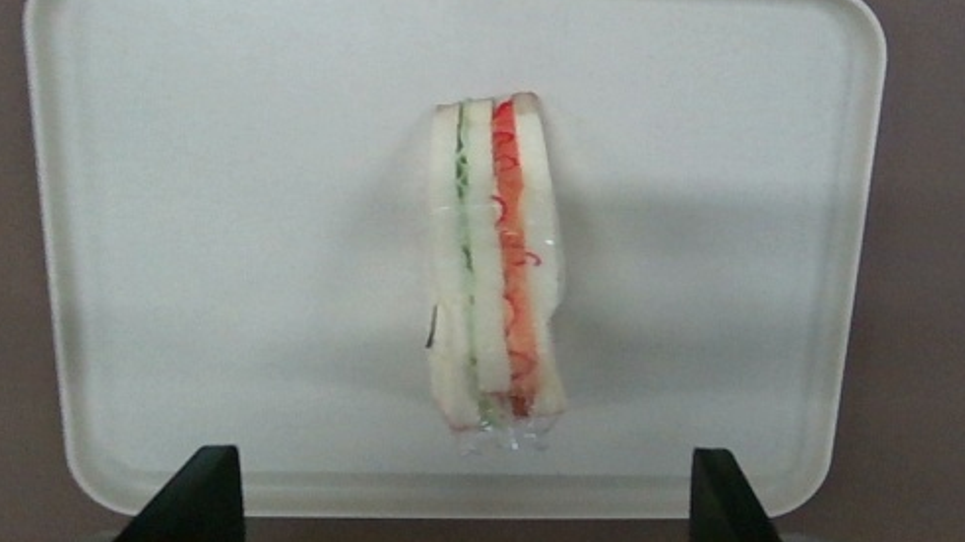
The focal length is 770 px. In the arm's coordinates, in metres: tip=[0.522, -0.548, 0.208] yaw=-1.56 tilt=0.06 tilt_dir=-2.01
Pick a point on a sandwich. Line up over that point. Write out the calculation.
Sandwich: at (495, 278)
Spot straight below the gripper: (477, 271)
Gap right in the picture ≈ 0.007 m
Gap up in the picture ≈ -0.003 m
Picture right, in the arm's axes = (cos(yaw), sin(yaw)) = (cos(-1.56), sin(-1.56)) = (0.011, -1.000)
Picture up, in the arm's axes = (-sin(yaw), cos(yaw)) = (1.000, 0.011)
Move = gap right × picture right + gap up × picture up = 0.007 × (0.011, -1.000) + (-0.003) × (1.000, 0.011) = (-0.003, -0.007) m
Target = tip + move = (0.522, -0.548) + (-0.003, -0.007) = (0.519, -0.555) m
Distance to move = √((-0.003)² + (-0.007)²) = 0.008 m
Lined up before the move (within 0.02 m)? 0.008 < 0.02, so yes
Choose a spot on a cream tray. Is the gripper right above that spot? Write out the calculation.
Cream tray: at (190, 225)
Spot straight below the gripper: (477, 271)
Gap right in the picture ≈ -0.134 m
Gap up in the picture ≈ 0.010 m
Picture right, in the arm's axes = (cos(yaw), sin(yaw)) = (cos(-1.56), sin(-1.56)) = (0.011, -1.000)
Picture up, in the arm's axes = (-sin(yaw), cos(yaw)) = (1.000, 0.011)
Move = gap right × picture right + gap up × picture up = -0.134 × (0.011, -1.000) + 0.010 × (1.000, 0.011) = (0.009, 0.134) m
Target = tip + move = (0.522, -0.548) + (0.009, 0.134) = (0.531, -0.414) m
Distance to move = √(0.009² + 0.134²) = 0.134 m
Lined up (within 0.02 m)? 0.134 ≥ 0.02, so no
